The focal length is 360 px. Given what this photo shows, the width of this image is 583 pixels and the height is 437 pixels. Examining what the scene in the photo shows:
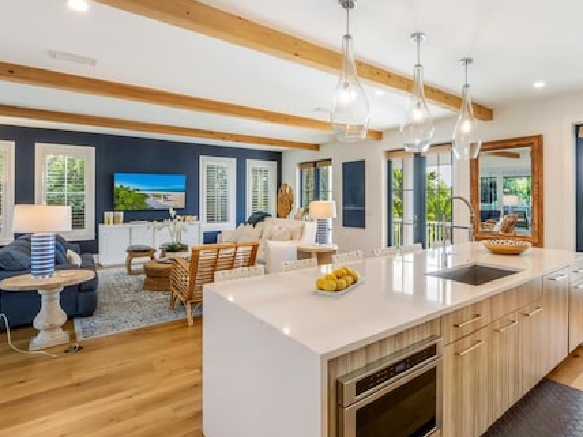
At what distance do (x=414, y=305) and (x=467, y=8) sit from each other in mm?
2070

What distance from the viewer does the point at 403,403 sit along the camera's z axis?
1.41 m

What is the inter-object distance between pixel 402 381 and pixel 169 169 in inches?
318

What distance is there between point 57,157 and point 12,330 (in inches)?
172

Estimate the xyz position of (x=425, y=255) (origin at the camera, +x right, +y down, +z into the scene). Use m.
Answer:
(1.20, 0.32, 3.01)

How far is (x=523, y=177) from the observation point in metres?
4.39

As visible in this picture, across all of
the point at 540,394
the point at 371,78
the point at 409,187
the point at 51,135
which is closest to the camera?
the point at 540,394

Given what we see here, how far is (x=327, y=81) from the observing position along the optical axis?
3964 millimetres

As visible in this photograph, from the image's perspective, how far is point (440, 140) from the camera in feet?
17.9

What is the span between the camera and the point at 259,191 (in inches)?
382

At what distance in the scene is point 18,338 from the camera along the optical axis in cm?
395

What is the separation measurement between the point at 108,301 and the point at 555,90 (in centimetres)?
620

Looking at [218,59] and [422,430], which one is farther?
[218,59]

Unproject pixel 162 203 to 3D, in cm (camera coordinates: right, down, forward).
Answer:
(-275, -37, 845)

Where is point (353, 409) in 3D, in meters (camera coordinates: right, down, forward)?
(0.22, 0.65, 1.23)

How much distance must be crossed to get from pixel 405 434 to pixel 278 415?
52 cm

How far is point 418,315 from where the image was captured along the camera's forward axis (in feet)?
4.81

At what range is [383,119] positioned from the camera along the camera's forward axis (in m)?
5.59

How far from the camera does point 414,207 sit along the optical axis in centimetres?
609

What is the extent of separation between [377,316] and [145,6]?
2.27 m

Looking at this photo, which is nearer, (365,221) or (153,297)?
(153,297)

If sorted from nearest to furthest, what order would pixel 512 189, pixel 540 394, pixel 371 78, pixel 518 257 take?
pixel 540 394, pixel 518 257, pixel 371 78, pixel 512 189

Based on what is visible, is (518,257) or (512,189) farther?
(512,189)
